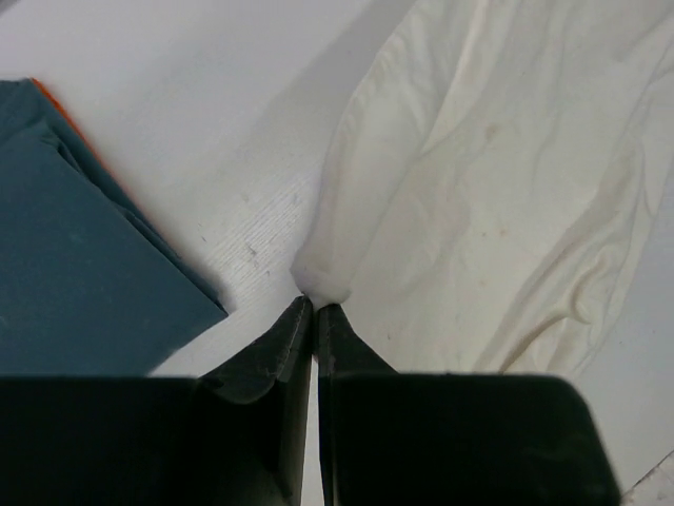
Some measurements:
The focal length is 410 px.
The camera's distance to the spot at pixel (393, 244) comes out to 360 mm.
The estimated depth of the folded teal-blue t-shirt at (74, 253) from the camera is 296 mm.
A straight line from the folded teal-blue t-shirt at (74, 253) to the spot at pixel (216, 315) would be 112 mm long.
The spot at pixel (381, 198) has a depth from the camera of 352 mm.
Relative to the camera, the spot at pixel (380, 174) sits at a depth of 350 mm.
